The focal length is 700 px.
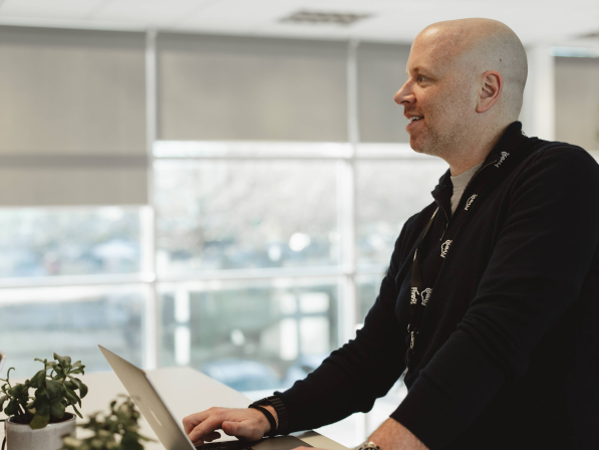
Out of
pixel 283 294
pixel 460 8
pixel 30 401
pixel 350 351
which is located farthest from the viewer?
pixel 283 294

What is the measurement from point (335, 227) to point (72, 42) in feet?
7.98

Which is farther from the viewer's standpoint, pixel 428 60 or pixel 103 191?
pixel 103 191

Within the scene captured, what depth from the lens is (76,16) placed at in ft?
15.3

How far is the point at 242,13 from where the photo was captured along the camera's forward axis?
15.4 ft

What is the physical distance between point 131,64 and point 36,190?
1.12m

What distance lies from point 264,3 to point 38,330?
2.77m

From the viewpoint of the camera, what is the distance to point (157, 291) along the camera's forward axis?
514cm

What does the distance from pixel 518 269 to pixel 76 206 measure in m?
4.16

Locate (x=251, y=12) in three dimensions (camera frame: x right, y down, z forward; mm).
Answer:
(-323, -1424, 4681)

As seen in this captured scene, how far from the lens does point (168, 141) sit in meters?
5.14

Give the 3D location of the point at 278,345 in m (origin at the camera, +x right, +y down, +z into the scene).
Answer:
(-0.17, 0.96, 5.57)

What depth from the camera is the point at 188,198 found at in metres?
5.30

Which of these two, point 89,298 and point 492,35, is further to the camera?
point 89,298

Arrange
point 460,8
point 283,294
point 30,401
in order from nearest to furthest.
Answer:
1. point 30,401
2. point 460,8
3. point 283,294

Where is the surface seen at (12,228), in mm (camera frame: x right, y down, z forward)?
(-2008, 25, 4886)

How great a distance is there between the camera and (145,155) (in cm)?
508

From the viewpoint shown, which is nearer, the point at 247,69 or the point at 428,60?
the point at 428,60

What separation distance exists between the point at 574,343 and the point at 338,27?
418 cm

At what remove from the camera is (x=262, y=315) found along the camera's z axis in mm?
5525

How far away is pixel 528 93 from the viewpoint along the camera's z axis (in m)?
5.93

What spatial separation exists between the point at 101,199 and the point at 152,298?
807mm

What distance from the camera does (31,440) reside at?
1258 millimetres
